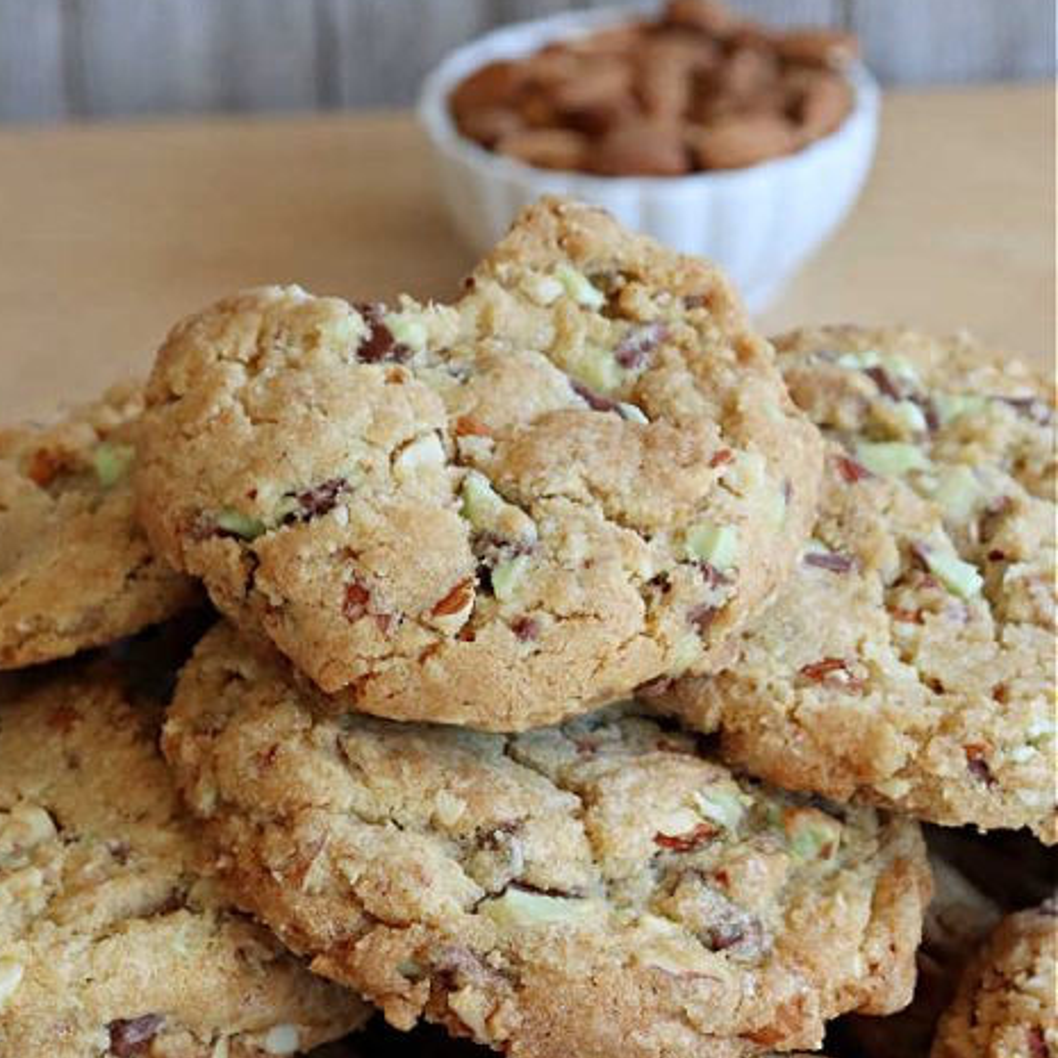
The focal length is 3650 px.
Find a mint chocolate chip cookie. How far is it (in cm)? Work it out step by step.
Pixel: (547, 877)
Opposite edges: (178, 774), (908, 972)
Size in the image = √((908 - 178)² + (972 - 774)²) = 756 px
Real size ≈ 9.0 cm
Depth = focal length · real size / size in the image = 3650 · 9.0 / 756 = 43.5 cm
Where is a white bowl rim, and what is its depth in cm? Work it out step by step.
Pixel: (569, 174)
Opposite edges: (419, 92), (874, 124)
Size in the image = √((874 - 419)² + (124 - 92)²) = 456 px
Real size ≈ 9.4 cm
Depth = focal length · real size / size in the image = 3650 · 9.4 / 456 = 75.2 cm
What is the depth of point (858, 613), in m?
0.445
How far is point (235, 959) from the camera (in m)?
0.432
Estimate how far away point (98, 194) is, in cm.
83.2
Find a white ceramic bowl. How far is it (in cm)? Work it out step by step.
Pixel: (656, 205)
Opposite edges: (424, 128), (847, 210)
Size in the image = √((847 - 424)² + (210 - 128)²) = 431 px
Real size ≈ 8.5 cm
Depth = focal length · real size / size in the image = 3650 · 8.5 / 431 = 72.0 cm
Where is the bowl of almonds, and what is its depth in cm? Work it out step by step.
Pixel: (660, 130)
Opposite edges: (419, 108), (870, 149)
Size in the image = √((870 - 419)² + (149 - 108)²) = 453 px
Real size ≈ 9.0 cm
Depth = focal length · real size / size in the image = 3650 · 9.0 / 453 = 72.5 cm
